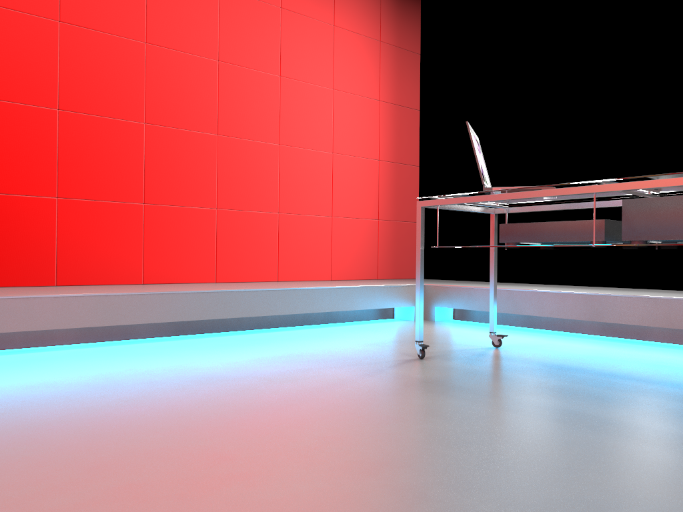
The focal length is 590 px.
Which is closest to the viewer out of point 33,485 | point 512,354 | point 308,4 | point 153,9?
point 33,485

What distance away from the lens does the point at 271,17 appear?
14.0 ft

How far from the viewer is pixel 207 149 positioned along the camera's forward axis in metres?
3.94

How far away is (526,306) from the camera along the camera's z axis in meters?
3.51

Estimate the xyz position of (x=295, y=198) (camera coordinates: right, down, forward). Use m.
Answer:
(-0.34, -0.43, 4.40)

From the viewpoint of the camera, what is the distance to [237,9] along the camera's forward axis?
4.08m

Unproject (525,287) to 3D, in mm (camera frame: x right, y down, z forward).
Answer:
(1182, 204, 3803)

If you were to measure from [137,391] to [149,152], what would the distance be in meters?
2.19

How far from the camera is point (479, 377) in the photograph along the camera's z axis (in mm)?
2135

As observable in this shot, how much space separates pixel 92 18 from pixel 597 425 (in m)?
3.40

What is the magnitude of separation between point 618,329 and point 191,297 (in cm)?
233

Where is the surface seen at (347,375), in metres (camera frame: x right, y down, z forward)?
(0.02, 0.43, 2.15)

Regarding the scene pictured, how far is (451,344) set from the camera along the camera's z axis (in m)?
2.97

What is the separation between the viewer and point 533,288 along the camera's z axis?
3.73 m

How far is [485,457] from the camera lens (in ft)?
4.18

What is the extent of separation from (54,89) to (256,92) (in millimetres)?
1344

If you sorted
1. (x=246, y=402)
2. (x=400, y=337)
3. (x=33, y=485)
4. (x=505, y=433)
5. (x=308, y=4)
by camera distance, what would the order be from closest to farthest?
(x=33, y=485) → (x=505, y=433) → (x=246, y=402) → (x=400, y=337) → (x=308, y=4)

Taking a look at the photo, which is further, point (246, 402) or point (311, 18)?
point (311, 18)

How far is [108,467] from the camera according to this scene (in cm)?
119

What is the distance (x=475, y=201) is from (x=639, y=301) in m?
1.30

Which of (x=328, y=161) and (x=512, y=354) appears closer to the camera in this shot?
(x=512, y=354)

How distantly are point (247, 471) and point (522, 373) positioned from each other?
4.45 ft

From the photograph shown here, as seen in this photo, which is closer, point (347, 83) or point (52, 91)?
point (52, 91)
